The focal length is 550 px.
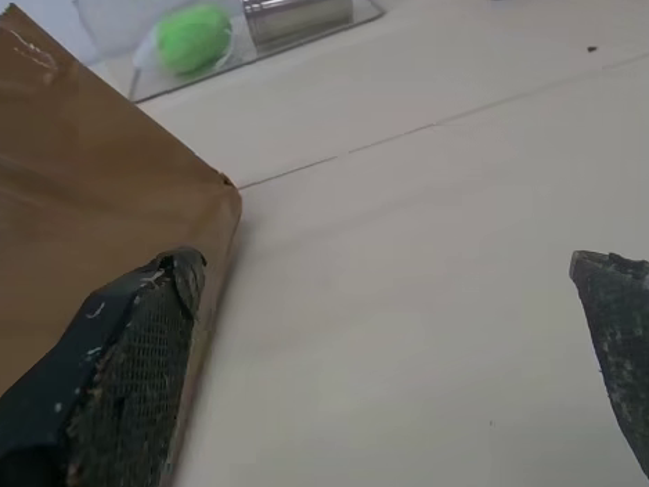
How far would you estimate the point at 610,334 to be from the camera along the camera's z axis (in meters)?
0.088

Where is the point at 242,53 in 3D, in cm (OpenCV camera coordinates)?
(-7.2, -17.0, 48.3)

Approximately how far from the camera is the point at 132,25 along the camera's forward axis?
0.476m

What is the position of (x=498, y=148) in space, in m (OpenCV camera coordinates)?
(0.085, -0.046, 0.263)

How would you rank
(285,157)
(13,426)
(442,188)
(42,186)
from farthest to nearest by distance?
(285,157), (442,188), (42,186), (13,426)

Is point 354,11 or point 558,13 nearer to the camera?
point 558,13

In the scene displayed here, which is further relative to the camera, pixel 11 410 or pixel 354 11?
pixel 354 11

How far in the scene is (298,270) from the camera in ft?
0.800

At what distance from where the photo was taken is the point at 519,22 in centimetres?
36.8

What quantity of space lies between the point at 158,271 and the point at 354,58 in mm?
355

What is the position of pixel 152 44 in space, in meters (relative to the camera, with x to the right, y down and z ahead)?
(-0.153, -0.177, 0.486)

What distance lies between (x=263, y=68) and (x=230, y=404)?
33.0 centimetres

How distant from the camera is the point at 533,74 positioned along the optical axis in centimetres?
30.6

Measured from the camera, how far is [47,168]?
0.205 m

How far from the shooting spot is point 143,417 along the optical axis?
0.075 metres

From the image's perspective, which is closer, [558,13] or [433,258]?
[433,258]

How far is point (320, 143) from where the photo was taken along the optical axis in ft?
1.066

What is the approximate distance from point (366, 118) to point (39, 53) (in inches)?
7.03

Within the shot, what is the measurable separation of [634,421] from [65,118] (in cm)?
21.6

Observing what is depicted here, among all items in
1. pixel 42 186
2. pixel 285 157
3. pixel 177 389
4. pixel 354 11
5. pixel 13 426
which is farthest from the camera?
pixel 354 11

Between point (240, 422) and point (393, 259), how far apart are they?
0.290 ft

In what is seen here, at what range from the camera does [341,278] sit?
23.1cm
